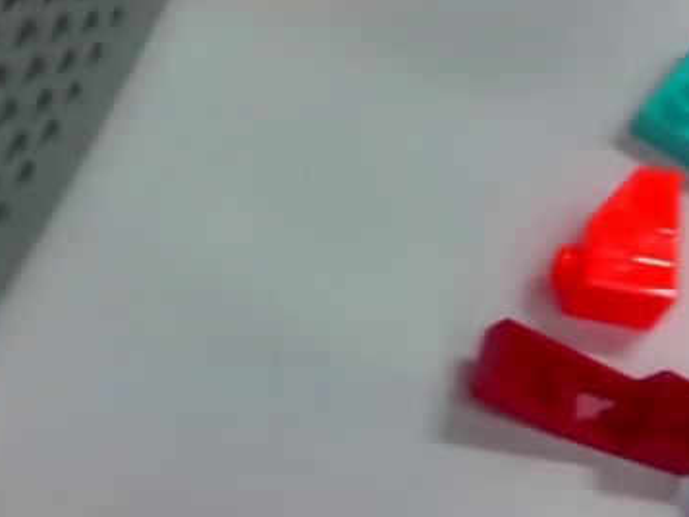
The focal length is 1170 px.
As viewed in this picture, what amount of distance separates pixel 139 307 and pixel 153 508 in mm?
44

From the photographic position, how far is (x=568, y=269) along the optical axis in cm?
25.3

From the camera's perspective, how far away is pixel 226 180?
0.269m

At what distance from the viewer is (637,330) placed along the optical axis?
0.261m

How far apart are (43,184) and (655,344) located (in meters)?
0.134

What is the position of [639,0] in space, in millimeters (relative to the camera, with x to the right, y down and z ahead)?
(74, -65, 303)

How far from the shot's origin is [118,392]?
24.3cm

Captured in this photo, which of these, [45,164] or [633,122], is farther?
[633,122]

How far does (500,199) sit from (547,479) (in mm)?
65

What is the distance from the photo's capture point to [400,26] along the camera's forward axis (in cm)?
29.3

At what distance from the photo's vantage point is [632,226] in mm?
255

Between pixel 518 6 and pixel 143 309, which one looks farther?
pixel 518 6

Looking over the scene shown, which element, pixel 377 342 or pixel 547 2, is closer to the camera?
pixel 377 342

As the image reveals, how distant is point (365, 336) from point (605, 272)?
0.051 meters

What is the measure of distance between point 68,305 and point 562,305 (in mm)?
107

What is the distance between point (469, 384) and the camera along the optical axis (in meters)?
0.251

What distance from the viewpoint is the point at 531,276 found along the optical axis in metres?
0.264

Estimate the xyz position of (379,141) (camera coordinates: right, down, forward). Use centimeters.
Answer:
(0.8, -2.7, 27.7)

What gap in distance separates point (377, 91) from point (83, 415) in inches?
4.13

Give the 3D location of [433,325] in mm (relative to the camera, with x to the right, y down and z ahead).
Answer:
(19, 14, 257)

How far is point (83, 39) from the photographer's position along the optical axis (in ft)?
0.734
